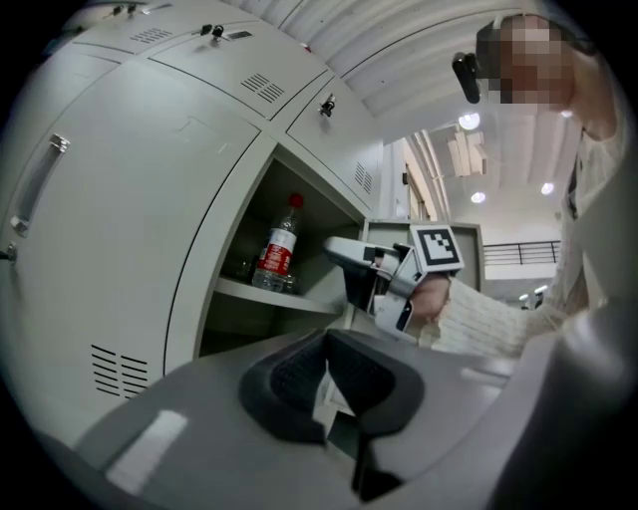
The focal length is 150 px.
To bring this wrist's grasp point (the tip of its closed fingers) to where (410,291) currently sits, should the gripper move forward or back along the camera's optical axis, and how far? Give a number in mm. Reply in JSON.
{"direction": "forward", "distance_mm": 52}

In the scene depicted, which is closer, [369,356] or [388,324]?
[369,356]

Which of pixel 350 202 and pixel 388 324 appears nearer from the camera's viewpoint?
pixel 388 324

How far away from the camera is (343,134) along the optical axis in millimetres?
302

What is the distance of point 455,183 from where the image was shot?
3.57 meters

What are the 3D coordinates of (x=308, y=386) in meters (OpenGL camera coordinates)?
(-0.008, -0.086, -0.079)

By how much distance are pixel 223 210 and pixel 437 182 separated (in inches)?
218.54

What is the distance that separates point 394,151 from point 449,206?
14.352 ft

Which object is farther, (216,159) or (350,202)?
(350,202)

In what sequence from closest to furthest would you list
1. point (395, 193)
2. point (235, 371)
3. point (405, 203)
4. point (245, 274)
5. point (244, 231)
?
1. point (235, 371)
2. point (245, 274)
3. point (244, 231)
4. point (395, 193)
5. point (405, 203)

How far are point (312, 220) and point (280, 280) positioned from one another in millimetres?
233

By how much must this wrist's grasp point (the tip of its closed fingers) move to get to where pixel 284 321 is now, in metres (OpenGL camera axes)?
(-0.143, -0.196, -0.415)

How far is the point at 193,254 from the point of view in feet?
0.42

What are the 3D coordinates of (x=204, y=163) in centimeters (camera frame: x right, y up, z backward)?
(-13.3, 10.4, -13.2)

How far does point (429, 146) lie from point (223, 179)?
4.65m

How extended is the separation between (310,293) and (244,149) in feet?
1.35

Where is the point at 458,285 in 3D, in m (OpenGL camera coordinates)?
(0.177, -0.040, -0.153)

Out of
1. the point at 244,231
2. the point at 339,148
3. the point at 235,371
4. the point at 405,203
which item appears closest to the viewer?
the point at 235,371

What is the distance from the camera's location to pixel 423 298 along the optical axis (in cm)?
16.9

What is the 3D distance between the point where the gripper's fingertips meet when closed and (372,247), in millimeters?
117

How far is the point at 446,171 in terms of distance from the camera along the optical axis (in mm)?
3371

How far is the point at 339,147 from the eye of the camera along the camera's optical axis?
0.951ft

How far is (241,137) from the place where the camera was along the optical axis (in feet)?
0.52

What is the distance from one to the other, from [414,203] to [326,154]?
4557mm

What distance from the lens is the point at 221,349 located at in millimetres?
355

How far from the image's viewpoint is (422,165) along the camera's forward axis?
3.33 metres

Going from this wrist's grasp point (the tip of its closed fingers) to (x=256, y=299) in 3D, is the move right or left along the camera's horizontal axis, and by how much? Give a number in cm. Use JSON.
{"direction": "left", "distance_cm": 10.8}
